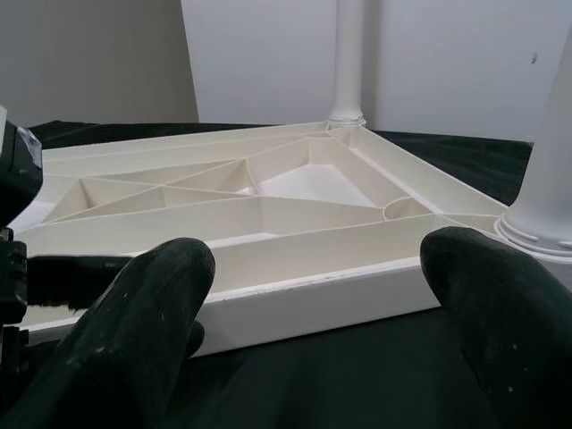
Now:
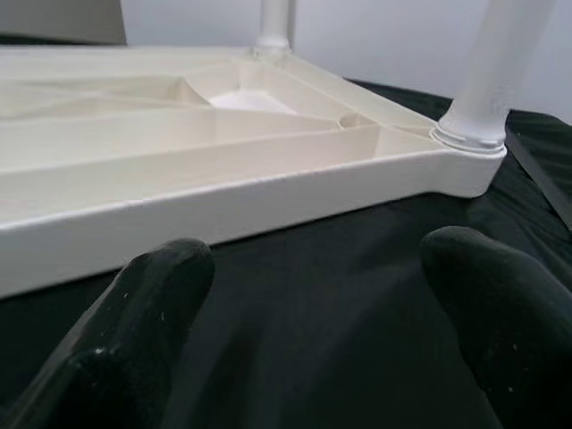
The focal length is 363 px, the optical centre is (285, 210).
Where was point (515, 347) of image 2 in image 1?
on the gripper
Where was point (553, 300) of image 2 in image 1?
on the gripper
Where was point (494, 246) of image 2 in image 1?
on the gripper
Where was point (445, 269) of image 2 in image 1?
on the gripper
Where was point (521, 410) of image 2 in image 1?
on the gripper
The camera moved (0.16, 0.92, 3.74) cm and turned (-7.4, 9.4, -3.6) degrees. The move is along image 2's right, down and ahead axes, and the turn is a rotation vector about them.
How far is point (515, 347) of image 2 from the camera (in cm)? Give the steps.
In image 1: it moves with the camera, so can't triangulate
Depth by eye: about 6.4 cm
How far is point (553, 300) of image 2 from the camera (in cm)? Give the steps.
In image 1: it moves with the camera, so can't triangulate
Depth by eye: about 6.2 cm
